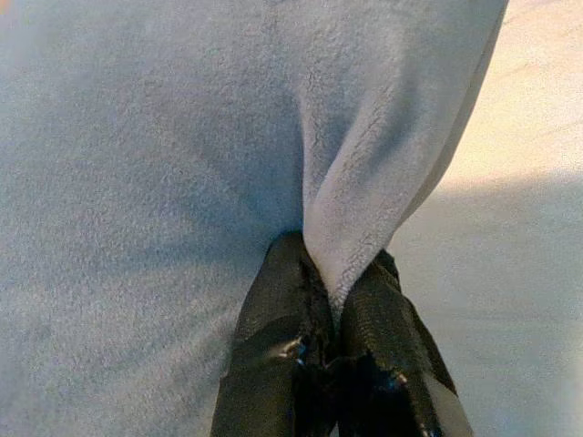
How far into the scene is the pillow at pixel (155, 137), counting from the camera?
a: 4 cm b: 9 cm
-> b
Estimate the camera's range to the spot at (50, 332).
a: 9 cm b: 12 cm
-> a
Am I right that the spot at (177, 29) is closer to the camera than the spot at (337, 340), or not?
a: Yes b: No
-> b
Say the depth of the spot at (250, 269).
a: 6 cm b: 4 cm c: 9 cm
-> c
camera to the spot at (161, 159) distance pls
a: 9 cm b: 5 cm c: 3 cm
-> a
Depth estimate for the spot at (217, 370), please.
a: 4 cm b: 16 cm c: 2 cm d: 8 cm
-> d
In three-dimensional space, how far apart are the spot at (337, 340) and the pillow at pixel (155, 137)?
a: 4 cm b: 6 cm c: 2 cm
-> b
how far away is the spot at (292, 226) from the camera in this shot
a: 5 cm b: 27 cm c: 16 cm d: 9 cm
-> d
